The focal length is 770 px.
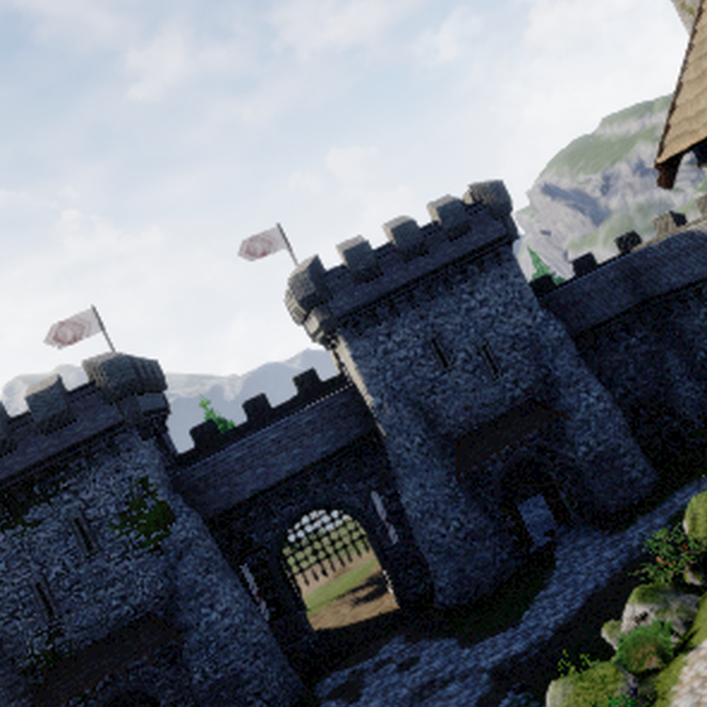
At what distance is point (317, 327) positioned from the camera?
130 ft

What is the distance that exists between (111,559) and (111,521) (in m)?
1.59

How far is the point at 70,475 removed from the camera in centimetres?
3592

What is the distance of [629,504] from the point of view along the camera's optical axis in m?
37.0

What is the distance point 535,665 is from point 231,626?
14030mm

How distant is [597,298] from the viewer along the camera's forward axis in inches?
1576

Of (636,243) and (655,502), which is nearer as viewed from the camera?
(655,502)

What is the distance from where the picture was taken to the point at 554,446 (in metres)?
38.3

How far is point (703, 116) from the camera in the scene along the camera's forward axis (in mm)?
11346

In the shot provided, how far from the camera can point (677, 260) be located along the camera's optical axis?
37437mm

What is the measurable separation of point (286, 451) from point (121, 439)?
7821 mm

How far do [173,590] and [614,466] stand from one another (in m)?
21.0

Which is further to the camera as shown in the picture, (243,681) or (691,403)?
(691,403)

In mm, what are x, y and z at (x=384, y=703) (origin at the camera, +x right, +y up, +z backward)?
(1464, -13056, -31556)

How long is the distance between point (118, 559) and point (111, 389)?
7.33 m

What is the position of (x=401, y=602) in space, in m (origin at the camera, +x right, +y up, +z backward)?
(2.70, -12.12, -40.48)

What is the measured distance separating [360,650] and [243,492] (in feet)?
30.7

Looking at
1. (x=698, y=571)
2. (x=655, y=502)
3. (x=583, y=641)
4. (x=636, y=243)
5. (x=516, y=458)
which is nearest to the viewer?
(x=698, y=571)

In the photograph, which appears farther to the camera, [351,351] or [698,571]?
[351,351]

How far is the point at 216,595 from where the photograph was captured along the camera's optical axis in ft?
119

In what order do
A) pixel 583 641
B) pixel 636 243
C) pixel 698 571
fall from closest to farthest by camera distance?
1. pixel 698 571
2. pixel 583 641
3. pixel 636 243

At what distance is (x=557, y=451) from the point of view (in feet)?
126

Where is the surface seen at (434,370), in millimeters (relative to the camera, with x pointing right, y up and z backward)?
(4173, -614, -37817)
